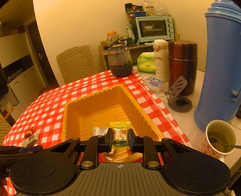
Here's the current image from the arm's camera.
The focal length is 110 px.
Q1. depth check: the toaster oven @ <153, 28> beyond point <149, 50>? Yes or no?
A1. No

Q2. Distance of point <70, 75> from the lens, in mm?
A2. I'd estimate 1173 millimetres.

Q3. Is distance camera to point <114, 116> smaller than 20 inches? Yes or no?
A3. Yes

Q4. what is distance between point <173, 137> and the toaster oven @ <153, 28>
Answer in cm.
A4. Straight line: 120.4 centimetres.

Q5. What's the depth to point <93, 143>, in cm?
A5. 8.2 centimetres.

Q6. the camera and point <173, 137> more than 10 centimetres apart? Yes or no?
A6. Yes

